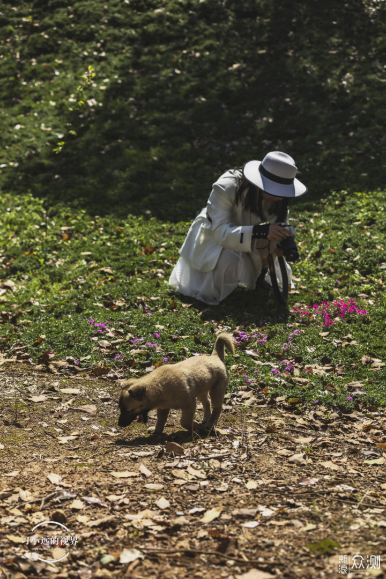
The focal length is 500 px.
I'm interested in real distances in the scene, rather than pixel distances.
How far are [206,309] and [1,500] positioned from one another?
4464 mm

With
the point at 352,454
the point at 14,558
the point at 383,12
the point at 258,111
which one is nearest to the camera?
the point at 14,558

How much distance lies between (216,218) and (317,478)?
14.2 feet

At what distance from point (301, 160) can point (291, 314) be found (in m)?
6.39

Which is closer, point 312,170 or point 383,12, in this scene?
point 312,170

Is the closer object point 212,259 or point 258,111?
point 212,259

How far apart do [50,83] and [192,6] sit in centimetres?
624

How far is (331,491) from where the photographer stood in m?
3.53

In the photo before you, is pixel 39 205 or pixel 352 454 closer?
pixel 352 454

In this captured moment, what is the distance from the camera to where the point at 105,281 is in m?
8.35

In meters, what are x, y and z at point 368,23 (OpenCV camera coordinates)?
(5.86, -8.92, 16.59)

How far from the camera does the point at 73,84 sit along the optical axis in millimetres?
15250

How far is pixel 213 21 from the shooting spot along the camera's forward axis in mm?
17359

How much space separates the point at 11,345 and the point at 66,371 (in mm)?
1083

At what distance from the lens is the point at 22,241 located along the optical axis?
9.81 metres

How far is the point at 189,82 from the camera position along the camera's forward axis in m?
15.5

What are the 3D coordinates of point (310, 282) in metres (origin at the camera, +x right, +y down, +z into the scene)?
(1.94, -0.12, 8.19)

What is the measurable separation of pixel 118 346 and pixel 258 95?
434 inches

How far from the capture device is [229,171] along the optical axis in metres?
7.29

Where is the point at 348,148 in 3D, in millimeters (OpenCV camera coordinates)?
(3979, -3609, 12656)

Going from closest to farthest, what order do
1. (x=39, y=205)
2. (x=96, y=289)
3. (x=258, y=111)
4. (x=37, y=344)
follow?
1. (x=37, y=344)
2. (x=96, y=289)
3. (x=39, y=205)
4. (x=258, y=111)

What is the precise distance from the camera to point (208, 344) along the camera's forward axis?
6488mm

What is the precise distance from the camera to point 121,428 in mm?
4723
